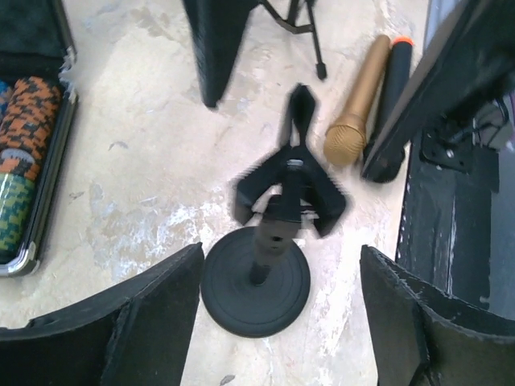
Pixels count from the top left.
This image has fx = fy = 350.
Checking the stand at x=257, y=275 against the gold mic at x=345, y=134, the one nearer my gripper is the stand.
